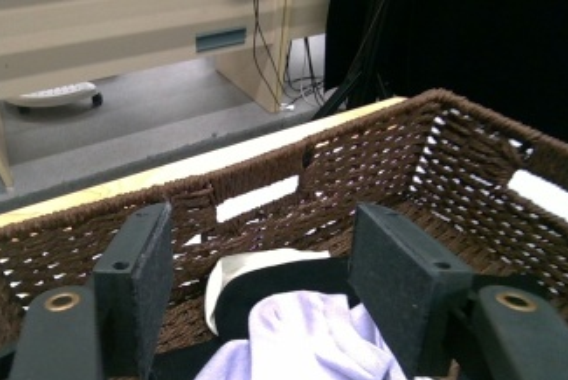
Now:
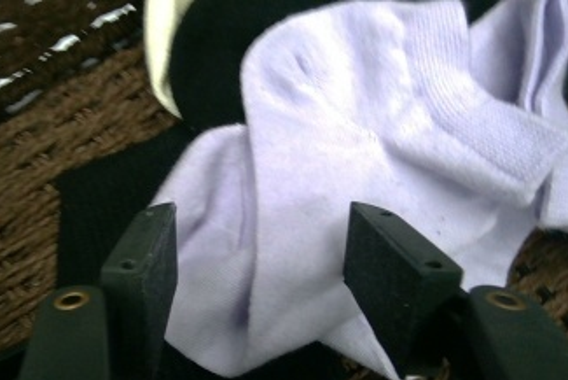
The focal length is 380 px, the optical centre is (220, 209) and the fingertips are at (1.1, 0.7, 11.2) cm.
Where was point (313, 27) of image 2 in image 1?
[283, 299]
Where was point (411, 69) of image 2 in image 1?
[326, 322]
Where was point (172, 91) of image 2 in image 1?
[215, 322]
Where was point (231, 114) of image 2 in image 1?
[242, 334]
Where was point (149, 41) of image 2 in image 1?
[207, 297]
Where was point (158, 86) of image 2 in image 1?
[208, 318]
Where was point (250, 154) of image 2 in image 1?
[250, 355]
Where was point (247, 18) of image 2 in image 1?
[253, 292]
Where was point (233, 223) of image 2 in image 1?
out of view
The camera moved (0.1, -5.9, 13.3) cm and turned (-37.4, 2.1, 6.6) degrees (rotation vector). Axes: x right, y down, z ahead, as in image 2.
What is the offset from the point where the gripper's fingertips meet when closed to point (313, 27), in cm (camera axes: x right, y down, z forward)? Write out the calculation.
Same point in image 1: (283, 299)
Lens distortion: small
Without the rotation = (283, 299) rotated by (37.4, -2.1, -6.6) degrees = (267, 32)
Shift in x = 267 - 313 = -46 px
Pixels from centre = 267 - 220 = 47 px
Depth = (focal length · move right - pixels from centre · move ahead) / shift = (380 · 0.1 - 47 · 13.3) / (-46) = (38 - 625.1) / (-46) = -587.1 / (-46) = 12.8 cm
Right of the camera = (x - centre x) · depth / focal length = (313 - 220) · 12.8 / 380 = 3.1 cm
Down from the camera = (y - centre y) · depth / focal length = (27 - 209) · 12.8 / 380 = -6.1 cm
Offset = (right, down, depth) - fingertips = (3.1, -6.1, 12.8) - (1.1, 0.7, 11.2) = (2.0, -6.8, 1.6) cm
Would the fingertips close on that exact spot? no
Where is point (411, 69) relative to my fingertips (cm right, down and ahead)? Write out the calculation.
Same point in image 1: (326, 322)
Lens distortion: small
Without the rotation = (326, 322) rotated by (37.4, -2.1, -6.6) degrees = (312, 52)
Shift in x = 312 - 411 = -99 px
Pixels from centre = 312 - 220 = 92 px
Depth = (focal length · move right - pixels from centre · move ahead) / shift = (380 · 0.1 - 92 · 13.3) / (-99) = (38 - 1223.6) / (-99) = -1185.6 / (-99) = 12.0 cm
Right of the camera = (x - centre x) · depth / focal length = (411 - 220) · 12.0 / 380 = 6.0 cm
Down from the camera = (y - centre y) · depth / focal length = (69 - 209) · 12.0 / 380 = -4.4 cm
Offset = (right, down, depth) - fingertips = (6.0, -4.4, 12.0) - (1.1, 0.7, 11.2) = (4.9, -5.1, 0.8) cm
Would the fingertips close on that exact spot? no
